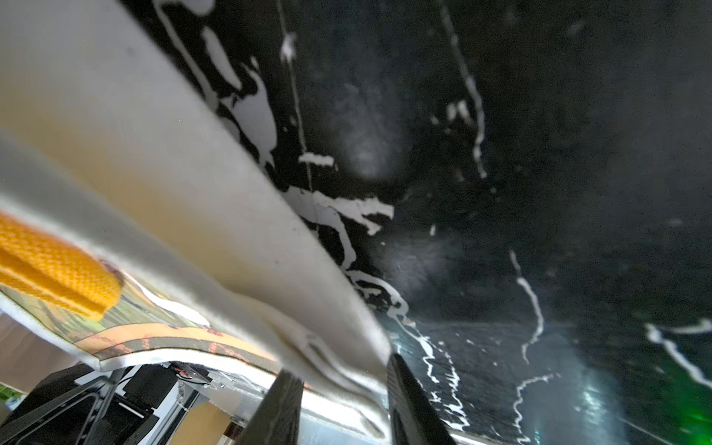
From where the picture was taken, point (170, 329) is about 20.0 centimeters away.
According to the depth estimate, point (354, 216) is 7.7 centimeters from the camera.
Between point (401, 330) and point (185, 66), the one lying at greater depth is point (401, 330).
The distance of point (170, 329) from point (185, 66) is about 20.4 centimeters.
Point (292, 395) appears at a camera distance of 7.3 centimeters.
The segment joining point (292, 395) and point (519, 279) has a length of 7.2 centimeters.
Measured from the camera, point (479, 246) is 6.8 centimeters away.
